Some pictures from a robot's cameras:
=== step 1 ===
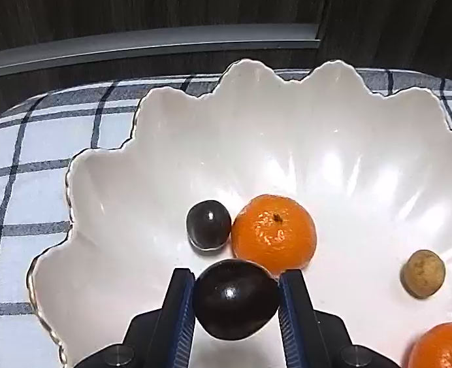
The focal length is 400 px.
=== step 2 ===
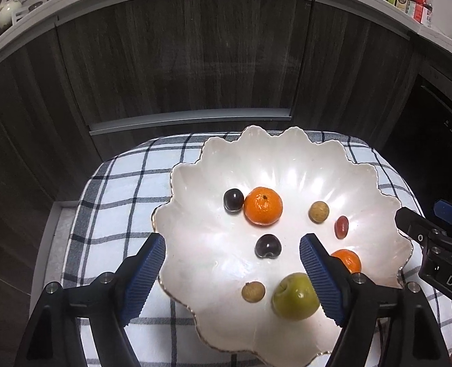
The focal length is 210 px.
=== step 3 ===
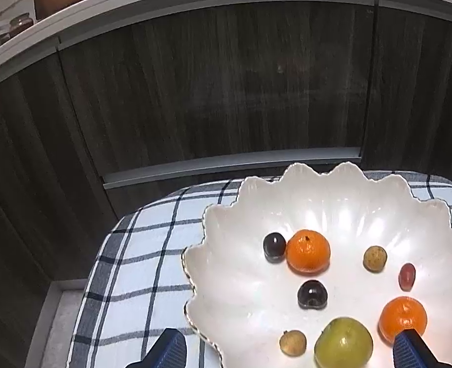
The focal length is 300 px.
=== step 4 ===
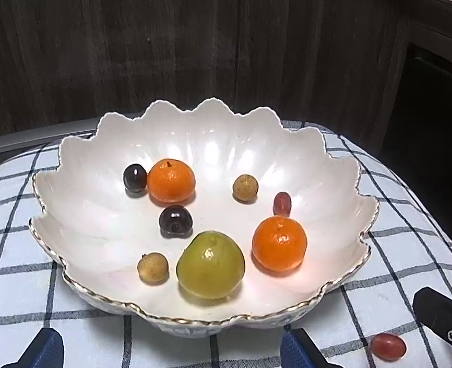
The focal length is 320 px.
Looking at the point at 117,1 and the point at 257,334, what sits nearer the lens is the point at 257,334.
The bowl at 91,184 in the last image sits twenty-nine centimetres from the camera.
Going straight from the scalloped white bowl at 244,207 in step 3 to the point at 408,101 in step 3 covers forty-four centimetres.
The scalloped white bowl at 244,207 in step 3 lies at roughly thirty-four centimetres from the camera.
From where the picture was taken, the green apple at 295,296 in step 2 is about sixteen centimetres away.
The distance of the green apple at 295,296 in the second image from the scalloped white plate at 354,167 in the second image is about nineteen centimetres.
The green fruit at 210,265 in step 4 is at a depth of twenty centimetres.
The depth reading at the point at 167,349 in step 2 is sixteen centimetres.
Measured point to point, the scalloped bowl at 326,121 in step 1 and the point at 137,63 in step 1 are thirty-two centimetres apart.
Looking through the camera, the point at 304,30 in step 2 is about thirty-six centimetres away.
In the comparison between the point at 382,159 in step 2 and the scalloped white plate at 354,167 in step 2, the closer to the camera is the scalloped white plate at 354,167 in step 2.
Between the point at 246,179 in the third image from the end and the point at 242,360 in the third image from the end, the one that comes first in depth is the point at 242,360 in the third image from the end.
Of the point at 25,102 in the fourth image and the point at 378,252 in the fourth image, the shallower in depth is the point at 378,252 in the fourth image.
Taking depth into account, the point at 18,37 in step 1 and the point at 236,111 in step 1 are thirty-six centimetres apart.
